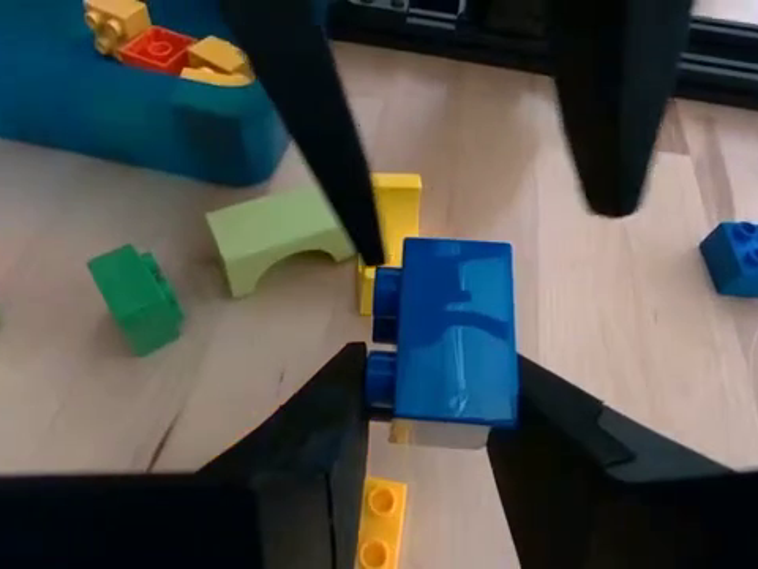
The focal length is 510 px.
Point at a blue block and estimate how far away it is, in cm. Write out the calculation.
Position in the image: (755, 263)
Edges: (754, 225), (754, 296)
Apparent size = 296 - 225 = 71 px
Actual size ≈ 3.5 cm
Depth = focal length × actual size / apparent size = 510 × 3.5 / 71 = 25.1 cm
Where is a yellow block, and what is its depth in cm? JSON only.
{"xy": [382, 506], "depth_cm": 16.8}
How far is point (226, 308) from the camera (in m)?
0.228
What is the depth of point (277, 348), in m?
0.219
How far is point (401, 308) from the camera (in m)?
0.087
